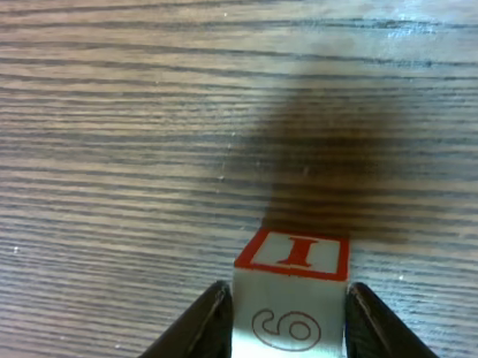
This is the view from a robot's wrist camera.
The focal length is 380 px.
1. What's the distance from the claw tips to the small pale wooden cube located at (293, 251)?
around 1.5 cm
